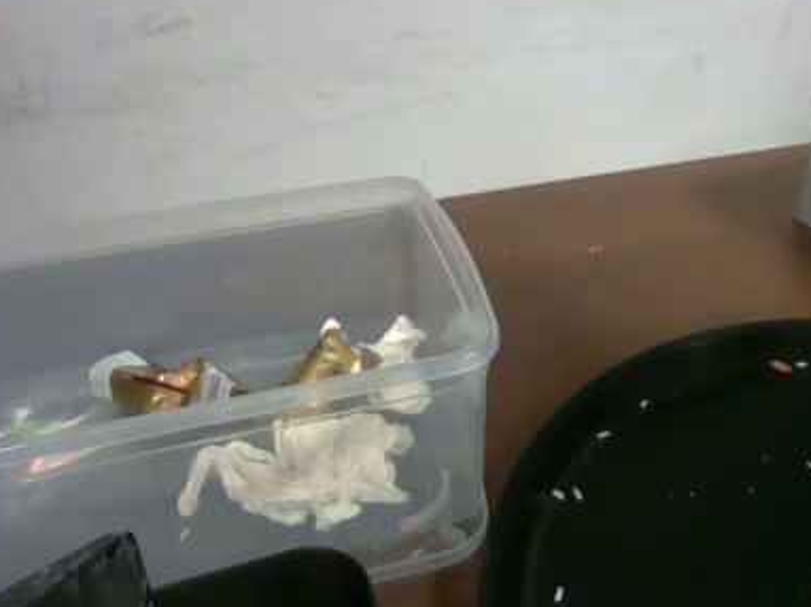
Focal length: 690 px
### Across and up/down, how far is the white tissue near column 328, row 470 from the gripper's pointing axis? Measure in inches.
Left: 2.5 inches, down: 3.9 inches

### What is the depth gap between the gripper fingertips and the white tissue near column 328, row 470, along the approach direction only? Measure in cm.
14.7 centimetres

